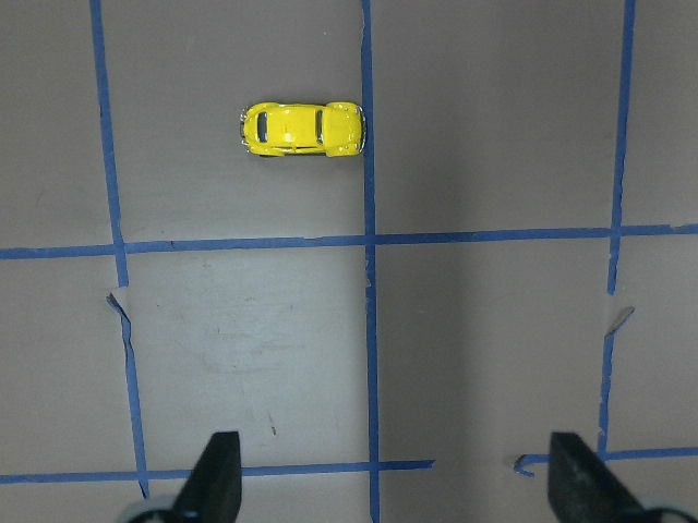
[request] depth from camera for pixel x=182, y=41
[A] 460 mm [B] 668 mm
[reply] [A] 460 mm
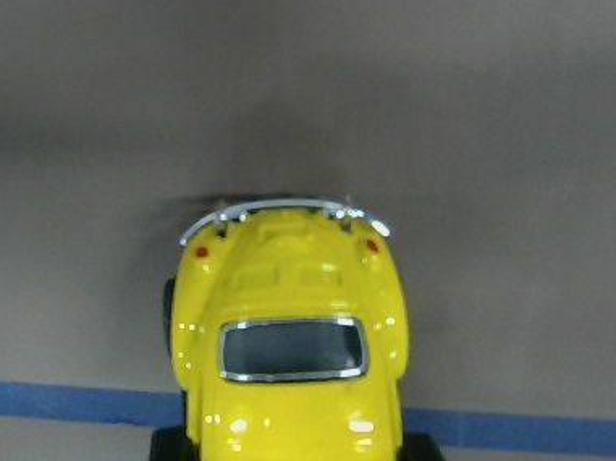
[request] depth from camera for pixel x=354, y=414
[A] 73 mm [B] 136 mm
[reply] [B] 136 mm
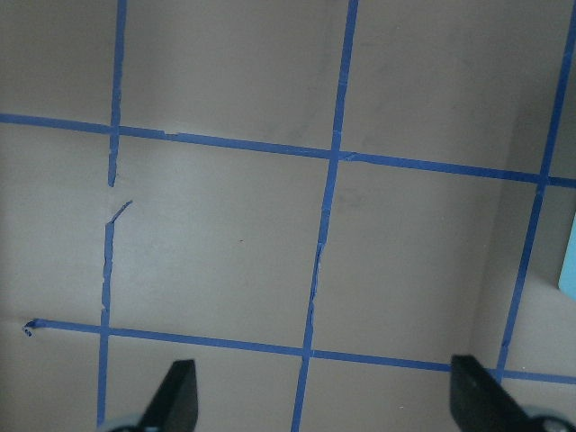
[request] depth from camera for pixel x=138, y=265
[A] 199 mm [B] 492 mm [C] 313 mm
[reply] [B] 492 mm
